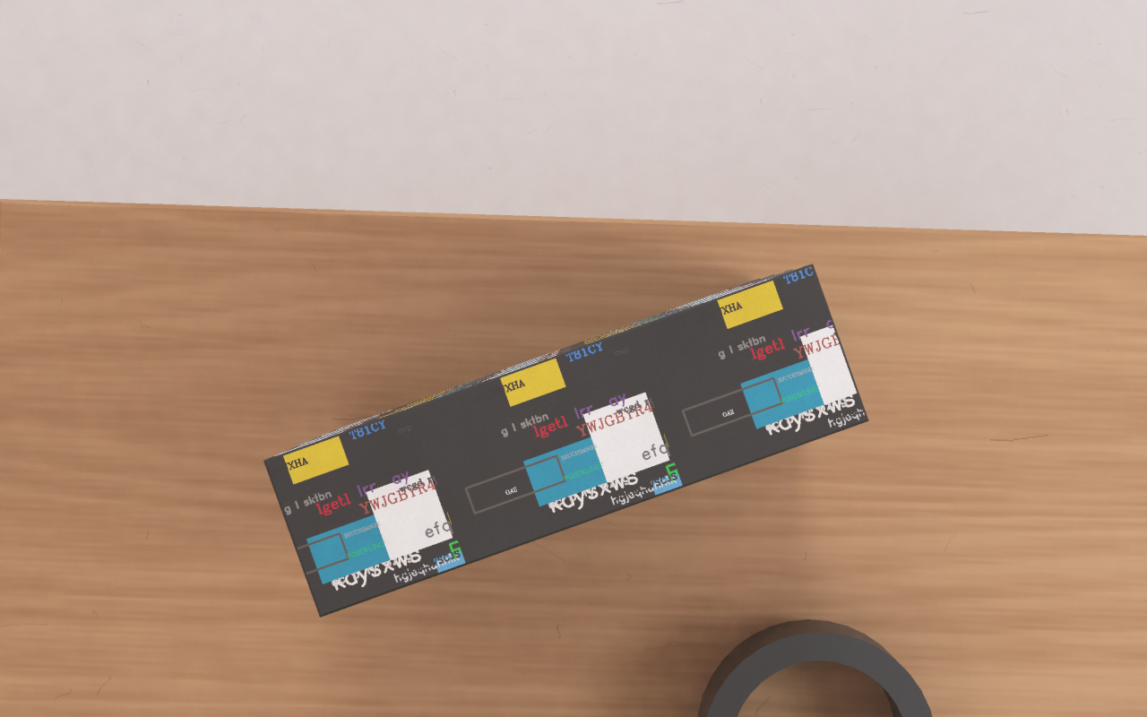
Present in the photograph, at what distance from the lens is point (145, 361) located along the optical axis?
1.129 metres

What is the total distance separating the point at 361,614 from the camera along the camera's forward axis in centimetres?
113.0

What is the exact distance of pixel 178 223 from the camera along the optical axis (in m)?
1.128

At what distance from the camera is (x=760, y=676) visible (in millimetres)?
1082

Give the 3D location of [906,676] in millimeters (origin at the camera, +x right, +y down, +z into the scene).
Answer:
(142, 135, 1082)

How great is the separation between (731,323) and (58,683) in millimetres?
423

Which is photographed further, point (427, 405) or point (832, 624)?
point (832, 624)

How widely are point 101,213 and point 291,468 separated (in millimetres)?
310

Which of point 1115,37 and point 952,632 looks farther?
point 1115,37

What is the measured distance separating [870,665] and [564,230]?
0.764 ft

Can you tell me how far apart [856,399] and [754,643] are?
0.888 ft

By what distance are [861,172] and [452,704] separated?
815 millimetres

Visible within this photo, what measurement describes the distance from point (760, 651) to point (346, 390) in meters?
0.217

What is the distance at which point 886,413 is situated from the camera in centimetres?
112.9

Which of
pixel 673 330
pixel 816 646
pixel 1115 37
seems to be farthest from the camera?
pixel 1115 37

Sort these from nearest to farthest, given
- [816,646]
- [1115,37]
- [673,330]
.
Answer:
[673,330] < [816,646] < [1115,37]

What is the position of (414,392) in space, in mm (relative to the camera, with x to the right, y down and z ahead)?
(-71, 15, 1129)

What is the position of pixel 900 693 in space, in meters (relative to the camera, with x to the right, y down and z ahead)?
(0.139, 0.143, 1.082)

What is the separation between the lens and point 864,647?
3.550 feet

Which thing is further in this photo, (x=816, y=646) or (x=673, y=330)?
(x=816, y=646)

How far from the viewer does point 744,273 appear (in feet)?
3.701

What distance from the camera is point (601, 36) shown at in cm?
184.4

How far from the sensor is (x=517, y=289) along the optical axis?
1128 millimetres
